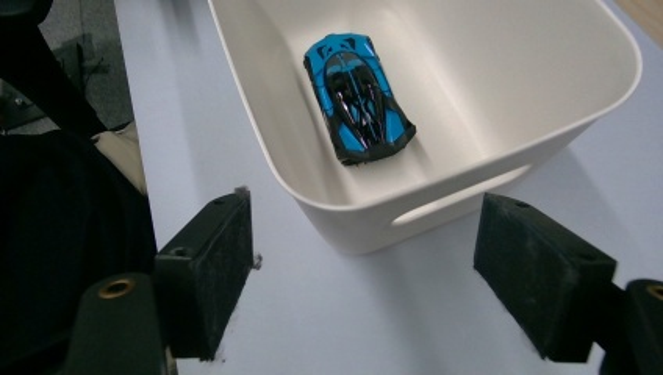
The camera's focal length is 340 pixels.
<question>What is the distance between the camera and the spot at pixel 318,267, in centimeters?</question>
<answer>28.1 cm</answer>
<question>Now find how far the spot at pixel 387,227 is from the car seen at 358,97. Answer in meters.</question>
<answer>0.128 m</answer>
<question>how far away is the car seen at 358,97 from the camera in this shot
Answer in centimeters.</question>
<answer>29.2 cm</answer>
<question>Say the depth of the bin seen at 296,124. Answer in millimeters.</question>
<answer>333 mm</answer>
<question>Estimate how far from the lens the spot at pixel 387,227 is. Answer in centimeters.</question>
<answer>21.6 cm</answer>
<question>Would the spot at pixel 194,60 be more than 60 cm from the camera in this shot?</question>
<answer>no</answer>
